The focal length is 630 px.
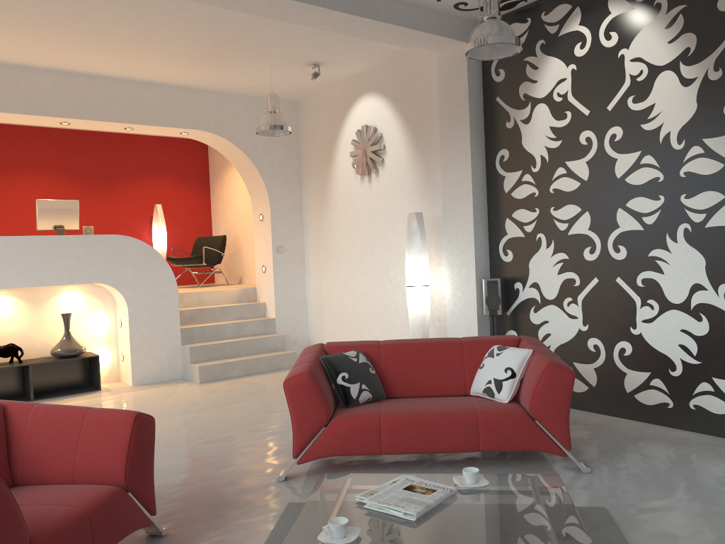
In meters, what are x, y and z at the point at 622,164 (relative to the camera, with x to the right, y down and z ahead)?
(2.01, -0.83, 4.85)

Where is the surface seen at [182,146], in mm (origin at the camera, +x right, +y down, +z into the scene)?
(-3060, -2134, 10663)

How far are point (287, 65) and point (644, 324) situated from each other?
178 inches

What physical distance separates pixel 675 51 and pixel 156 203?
8183 millimetres

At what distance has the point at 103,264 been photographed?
7.01 meters

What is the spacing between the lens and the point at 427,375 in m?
4.44

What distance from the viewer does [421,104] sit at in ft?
21.7

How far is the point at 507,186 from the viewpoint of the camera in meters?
5.76

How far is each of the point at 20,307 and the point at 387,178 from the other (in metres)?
4.30

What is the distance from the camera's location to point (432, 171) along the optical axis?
6533mm

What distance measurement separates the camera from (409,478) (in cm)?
294

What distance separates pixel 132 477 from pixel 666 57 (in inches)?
174

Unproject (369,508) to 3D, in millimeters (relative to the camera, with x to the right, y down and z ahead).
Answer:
(29, 1017, 2697)

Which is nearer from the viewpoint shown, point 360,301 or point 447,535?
point 447,535

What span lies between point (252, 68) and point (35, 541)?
5649 millimetres

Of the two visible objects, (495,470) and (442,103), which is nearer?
(495,470)

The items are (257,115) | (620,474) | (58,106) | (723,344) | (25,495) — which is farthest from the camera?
(257,115)

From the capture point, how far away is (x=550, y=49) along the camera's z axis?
5316 millimetres

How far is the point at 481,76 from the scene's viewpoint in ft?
19.4

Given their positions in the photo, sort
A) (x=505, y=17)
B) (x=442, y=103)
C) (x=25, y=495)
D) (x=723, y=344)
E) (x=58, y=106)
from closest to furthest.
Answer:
1. (x=25, y=495)
2. (x=723, y=344)
3. (x=505, y=17)
4. (x=442, y=103)
5. (x=58, y=106)

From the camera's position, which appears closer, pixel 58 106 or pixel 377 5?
pixel 377 5

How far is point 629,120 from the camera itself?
15.7 feet

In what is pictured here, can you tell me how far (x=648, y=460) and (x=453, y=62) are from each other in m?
3.85
